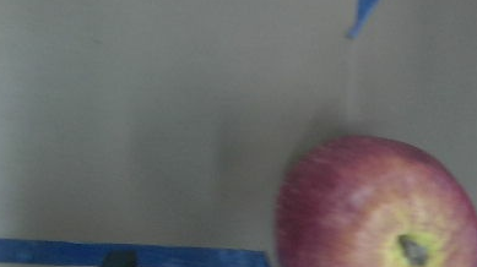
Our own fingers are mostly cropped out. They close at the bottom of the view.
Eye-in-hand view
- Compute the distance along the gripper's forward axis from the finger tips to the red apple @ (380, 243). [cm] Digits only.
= 2.8
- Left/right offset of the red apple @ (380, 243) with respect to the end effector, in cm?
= right 2.6
